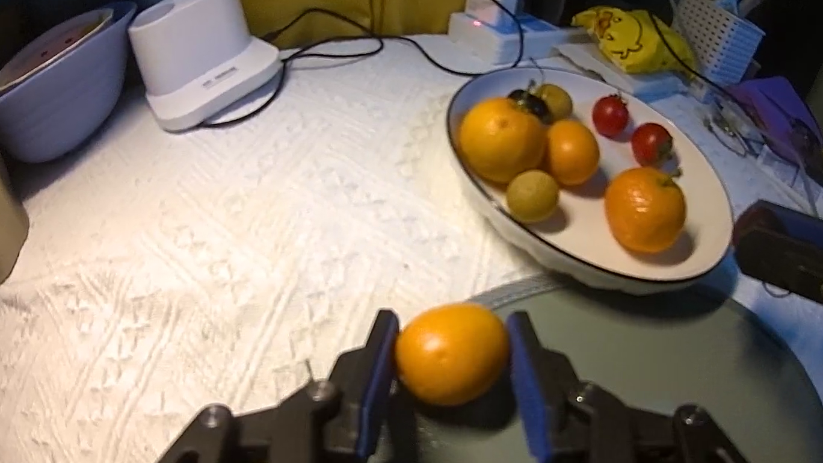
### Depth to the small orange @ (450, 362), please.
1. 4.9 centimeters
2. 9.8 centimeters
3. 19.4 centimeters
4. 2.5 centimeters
2

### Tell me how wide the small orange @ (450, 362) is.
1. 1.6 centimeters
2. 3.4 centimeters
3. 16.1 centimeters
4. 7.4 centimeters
2

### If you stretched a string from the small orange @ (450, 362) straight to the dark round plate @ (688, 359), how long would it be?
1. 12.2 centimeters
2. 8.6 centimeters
1

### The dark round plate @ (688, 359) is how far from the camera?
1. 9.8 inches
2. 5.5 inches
2

